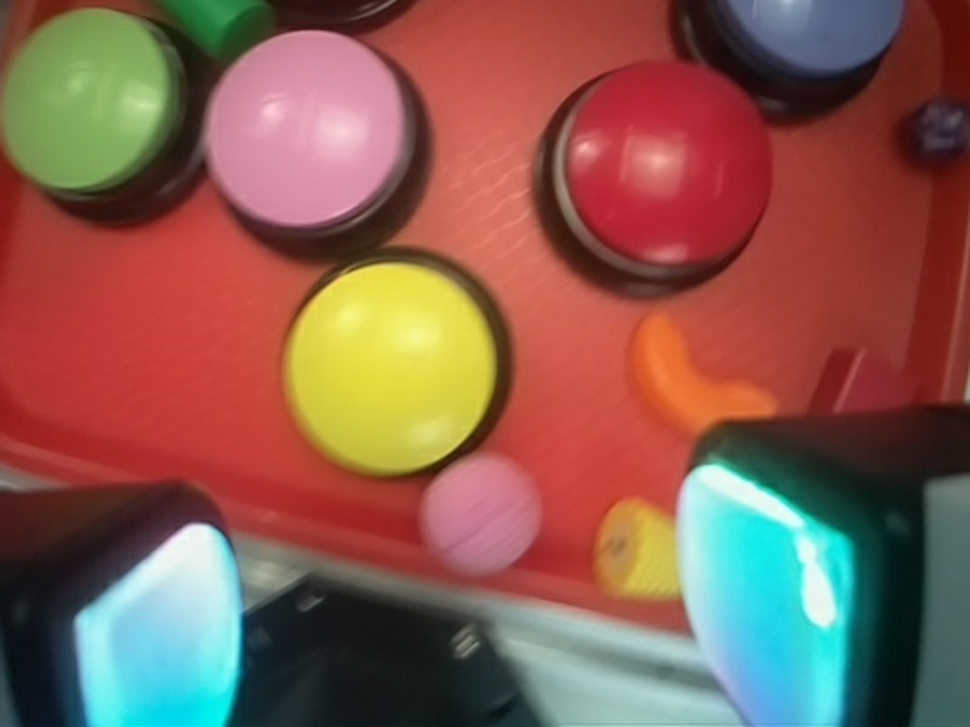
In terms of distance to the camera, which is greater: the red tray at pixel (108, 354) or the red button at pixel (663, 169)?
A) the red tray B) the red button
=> A
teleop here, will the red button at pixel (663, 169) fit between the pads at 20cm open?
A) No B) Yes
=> B
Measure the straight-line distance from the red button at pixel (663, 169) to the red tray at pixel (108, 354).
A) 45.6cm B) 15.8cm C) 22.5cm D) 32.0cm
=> C
